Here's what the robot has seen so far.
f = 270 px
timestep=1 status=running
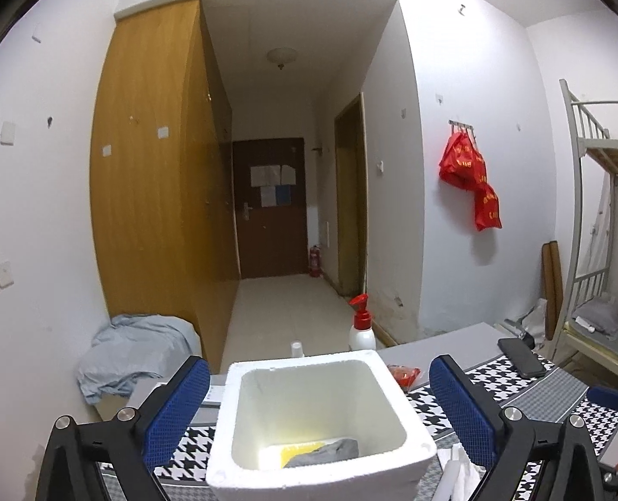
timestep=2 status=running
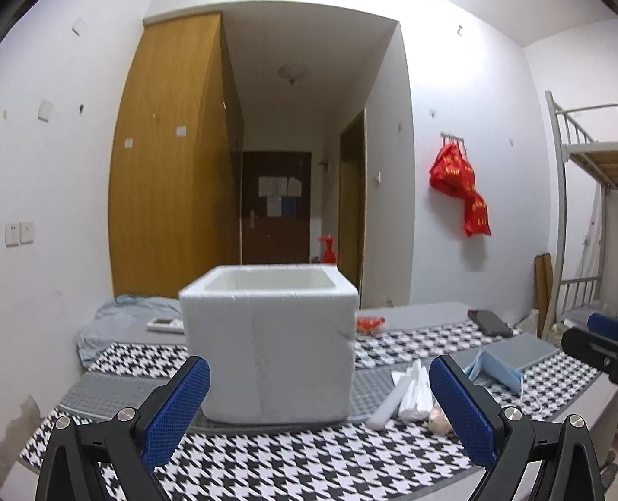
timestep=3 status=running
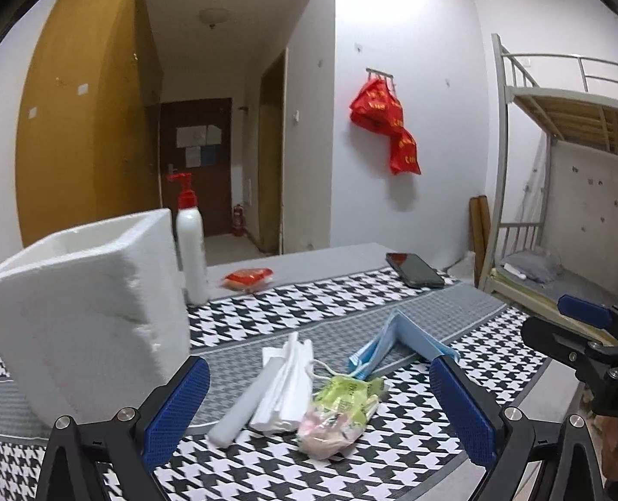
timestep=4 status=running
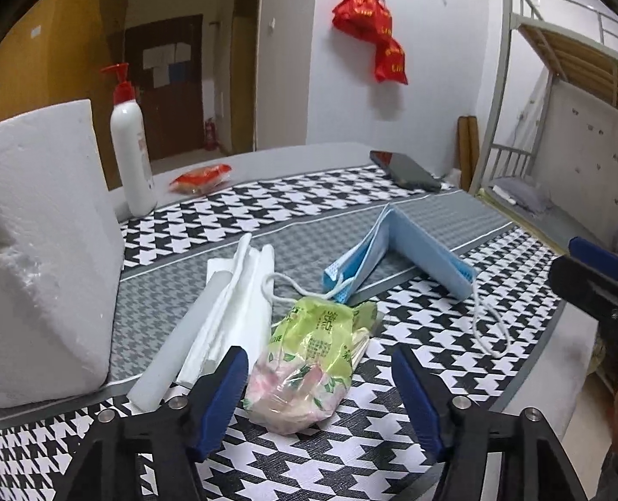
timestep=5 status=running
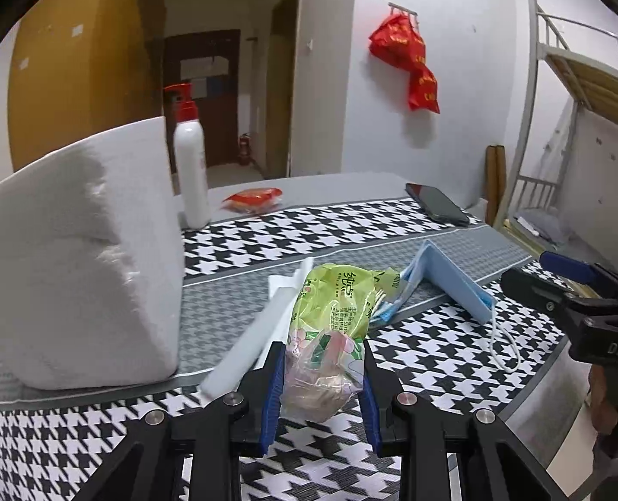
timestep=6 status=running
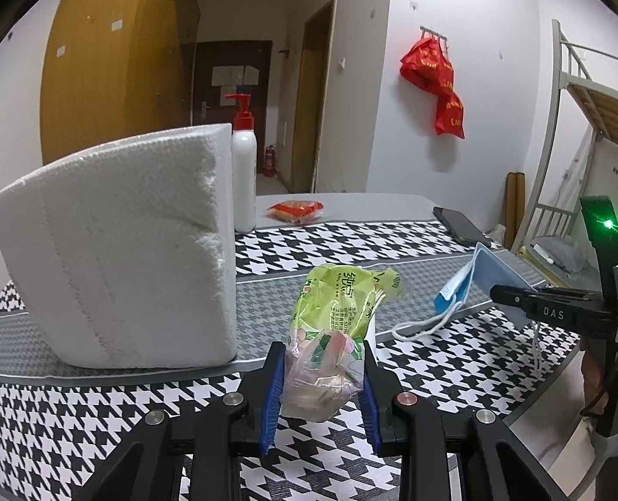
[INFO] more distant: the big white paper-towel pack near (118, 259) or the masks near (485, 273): The masks
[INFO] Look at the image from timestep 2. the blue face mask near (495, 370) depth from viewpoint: 31 cm
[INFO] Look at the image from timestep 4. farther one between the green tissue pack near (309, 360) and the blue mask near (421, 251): The blue mask
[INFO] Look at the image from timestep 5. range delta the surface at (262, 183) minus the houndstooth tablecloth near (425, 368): 34 cm
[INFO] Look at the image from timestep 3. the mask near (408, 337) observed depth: 27 cm
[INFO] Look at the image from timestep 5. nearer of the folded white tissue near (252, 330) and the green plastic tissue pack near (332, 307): The green plastic tissue pack
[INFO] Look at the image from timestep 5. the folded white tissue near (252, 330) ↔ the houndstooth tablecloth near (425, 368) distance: 13 cm
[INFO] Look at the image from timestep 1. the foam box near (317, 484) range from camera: 13 cm
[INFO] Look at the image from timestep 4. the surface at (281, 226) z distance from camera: 27 cm
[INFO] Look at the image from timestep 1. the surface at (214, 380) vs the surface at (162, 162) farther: The surface at (162, 162)
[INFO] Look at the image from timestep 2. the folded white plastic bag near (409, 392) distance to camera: 28 cm
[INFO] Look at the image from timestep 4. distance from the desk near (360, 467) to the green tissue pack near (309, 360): 6 cm
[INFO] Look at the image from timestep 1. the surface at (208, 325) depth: 157 cm
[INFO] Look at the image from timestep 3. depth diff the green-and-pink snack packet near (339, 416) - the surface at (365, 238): -144 cm
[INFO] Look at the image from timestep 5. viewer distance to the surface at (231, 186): 49 cm
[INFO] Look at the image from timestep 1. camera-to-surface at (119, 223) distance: 117 cm
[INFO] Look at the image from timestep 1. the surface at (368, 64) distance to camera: 176 cm
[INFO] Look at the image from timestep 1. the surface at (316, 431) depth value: 30 cm
